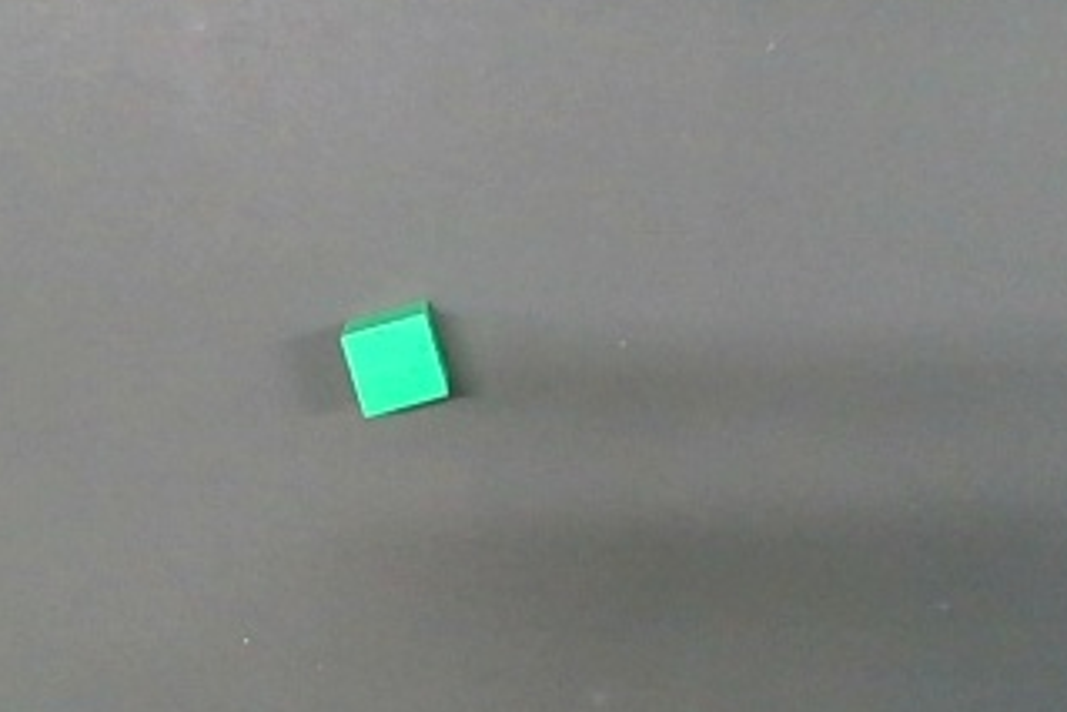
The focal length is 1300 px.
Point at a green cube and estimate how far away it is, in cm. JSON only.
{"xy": [393, 349], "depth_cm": 51.7}
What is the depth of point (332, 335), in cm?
54.9
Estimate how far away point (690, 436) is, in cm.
55.2
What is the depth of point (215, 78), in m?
0.530
